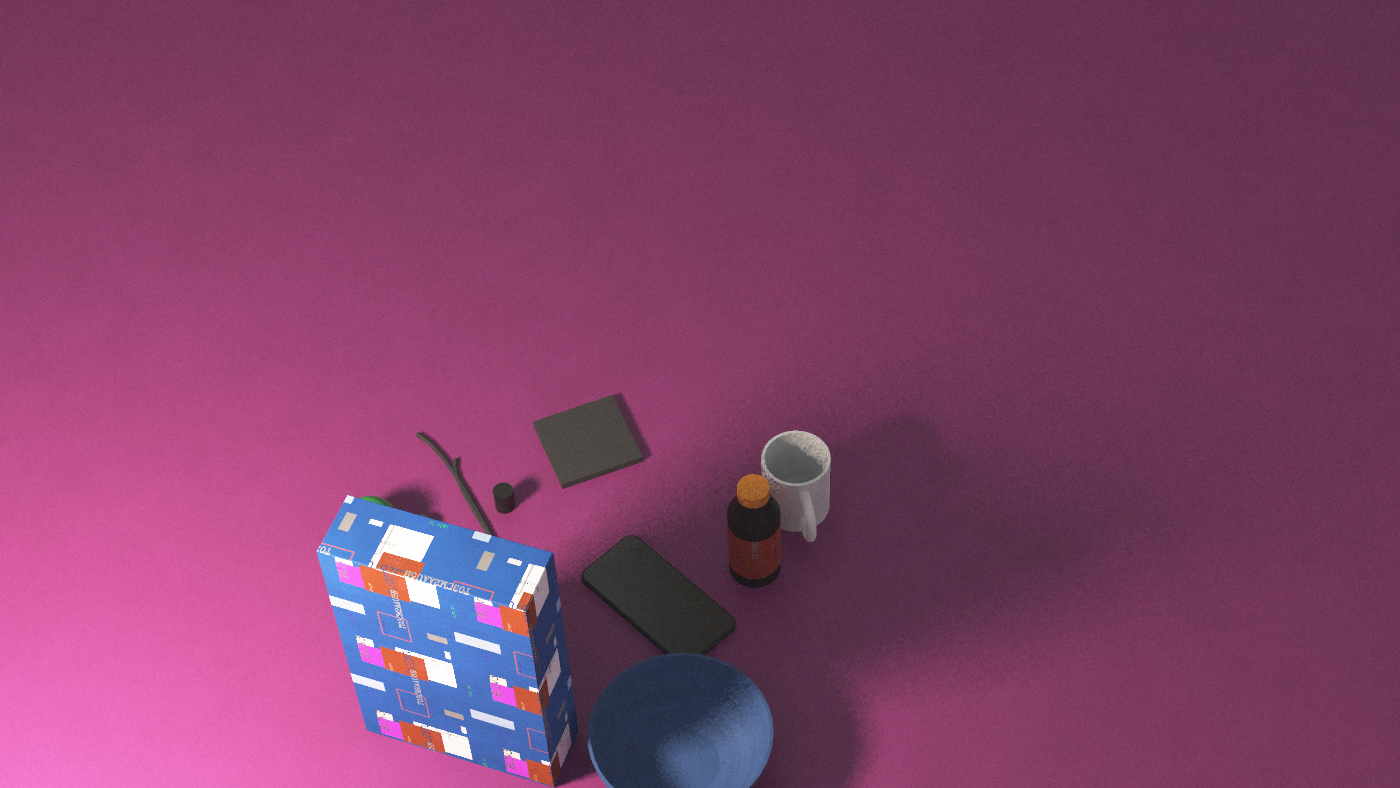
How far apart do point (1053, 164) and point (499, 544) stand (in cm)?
93.4

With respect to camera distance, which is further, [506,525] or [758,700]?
[506,525]

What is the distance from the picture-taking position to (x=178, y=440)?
235.0 centimetres

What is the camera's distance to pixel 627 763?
2.092 m

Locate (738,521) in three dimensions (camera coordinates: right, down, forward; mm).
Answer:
(36, 118, 2147)

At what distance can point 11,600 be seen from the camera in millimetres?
2234

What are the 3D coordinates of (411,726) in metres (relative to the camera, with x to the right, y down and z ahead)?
(-0.261, 0.300, 2.093)

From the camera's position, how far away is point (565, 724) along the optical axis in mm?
2072

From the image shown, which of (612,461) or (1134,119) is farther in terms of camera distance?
(1134,119)

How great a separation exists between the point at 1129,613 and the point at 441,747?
0.655m

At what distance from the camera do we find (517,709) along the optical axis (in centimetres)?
199.7

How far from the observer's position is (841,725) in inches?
83.48

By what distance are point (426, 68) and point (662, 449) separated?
62.5cm

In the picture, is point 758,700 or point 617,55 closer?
point 758,700

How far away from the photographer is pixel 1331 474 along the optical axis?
2.280 m

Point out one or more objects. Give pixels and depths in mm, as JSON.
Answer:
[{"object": "phone", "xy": [657, 599], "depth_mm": 2202}, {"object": "bottle", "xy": [754, 533], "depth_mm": 2147}]

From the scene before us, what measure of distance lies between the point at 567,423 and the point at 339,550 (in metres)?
0.474

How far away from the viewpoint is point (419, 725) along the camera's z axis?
6.843 ft
